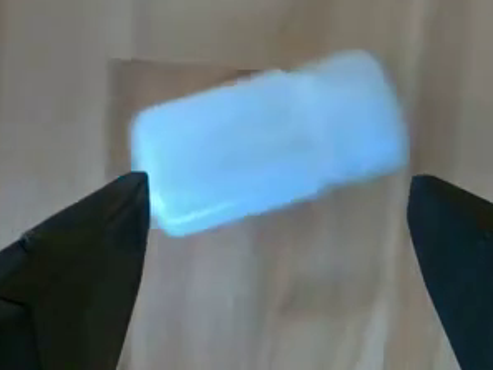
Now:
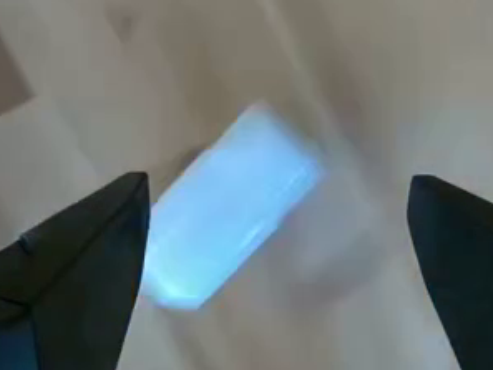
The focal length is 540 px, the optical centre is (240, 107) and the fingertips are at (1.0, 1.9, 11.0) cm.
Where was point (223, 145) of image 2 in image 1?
[308, 73]
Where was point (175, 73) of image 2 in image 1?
out of view
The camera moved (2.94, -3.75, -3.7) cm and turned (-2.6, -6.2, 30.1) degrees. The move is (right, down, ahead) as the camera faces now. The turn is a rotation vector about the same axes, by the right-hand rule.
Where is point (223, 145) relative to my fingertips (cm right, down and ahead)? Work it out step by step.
Match in image 1: (308, 73)
Lens distortion: small
Without the rotation = (308, 73) rotated by (2.6, 6.2, -30.1) degrees = (333, 3)
Parallax in y = 3 − 145 = -142 px
Pixels from centre = 3 − 107 = -104 px
Depth = (focal length × move down − pixels from centre × move ahead) / parallax = (540 × (-3.75) − (-104) × (-3.7)) / (-142) = (-2025 − 384.8) / (-142) = -2409.8 / (-142) = 17.0 cm
Right of the camera = (x − centre x) × depth / focal length = (223 − 240) × 17.0 / 540 = -0.5 cm
Down from the camera = (y − centre y) × depth / focal length = (145 − 107) × 17.0 / 540 = 1.2 cm
Offset = (right, down, depth) − fingertips = (-0.5, 1.2, 17.0) − (1.0, 1.9, 11.0) = (-1.5, -0.7, 6.0) cm
If I closed now, would that point be between the fingertips? no
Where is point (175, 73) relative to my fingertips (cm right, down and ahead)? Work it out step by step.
Match in image 1: out of view, so can't triangulate
Depth by eye ≈ 19.0 cm
Right of the camera = (x − centre x) × depth / focal length = (175 − 240) × 19.0 / 540 = -2.3 cm
Down from the camera = (y − centre y) × depth / focal length = (73 − 107) × 19.0 / 540 = -1.2 cm
Offset = (right, down, depth) − fingertips = (-2.3, -1.2, 19.0) − (1.0, 1.9, 11.0) = (-3.3, -3.1, 8.0) cm
If I closed now, would that point be between the fingertips? no
